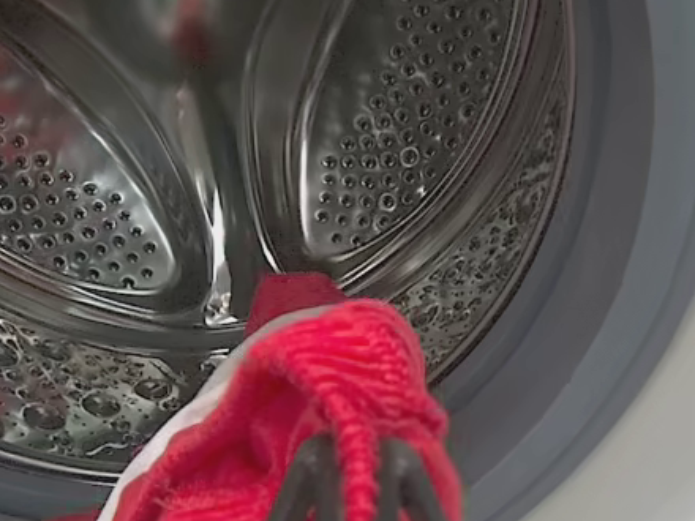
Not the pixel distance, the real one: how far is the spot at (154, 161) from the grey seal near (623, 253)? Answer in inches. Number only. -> 16.0
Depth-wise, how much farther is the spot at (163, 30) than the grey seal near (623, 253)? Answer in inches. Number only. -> 11.7
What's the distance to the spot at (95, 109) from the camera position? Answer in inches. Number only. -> 21.0
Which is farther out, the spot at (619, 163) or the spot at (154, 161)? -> spot at (154, 161)
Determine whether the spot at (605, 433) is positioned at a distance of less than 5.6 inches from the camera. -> No.
